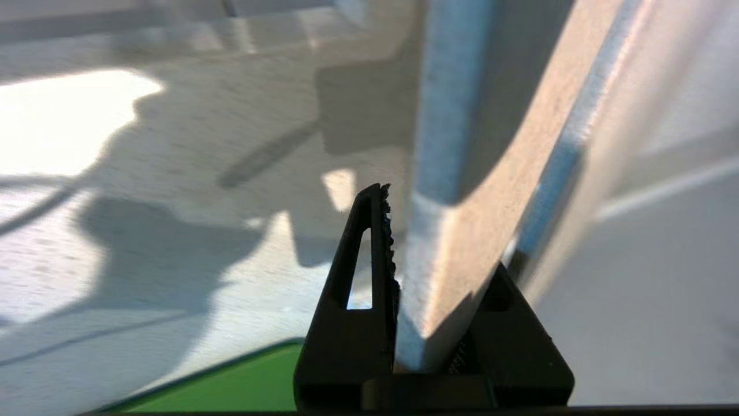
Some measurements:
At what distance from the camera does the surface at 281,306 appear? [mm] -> The surface at 281,306 sits about 317 millimeters away.
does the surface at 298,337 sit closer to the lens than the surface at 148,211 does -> no
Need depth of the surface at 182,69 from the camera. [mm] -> Around 173 millimeters.
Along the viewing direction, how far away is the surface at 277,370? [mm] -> 350 millimeters from the camera.
